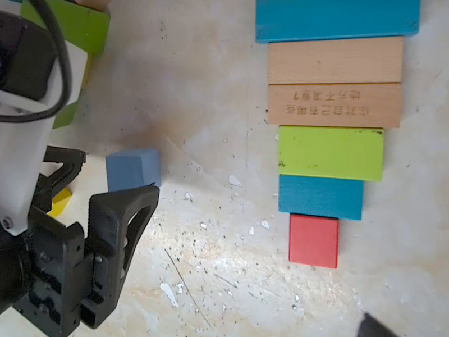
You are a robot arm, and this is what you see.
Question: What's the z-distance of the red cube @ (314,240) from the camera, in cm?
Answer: approximately 24.5 centimetres

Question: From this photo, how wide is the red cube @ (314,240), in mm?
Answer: approximately 30 millimetres

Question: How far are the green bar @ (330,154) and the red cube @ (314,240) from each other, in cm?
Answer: approximately 5.4 centimetres

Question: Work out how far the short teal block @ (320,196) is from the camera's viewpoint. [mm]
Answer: approximately 242 millimetres

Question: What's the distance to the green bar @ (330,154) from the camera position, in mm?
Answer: approximately 235 millimetres

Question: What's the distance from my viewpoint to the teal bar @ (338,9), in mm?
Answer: approximately 224 millimetres

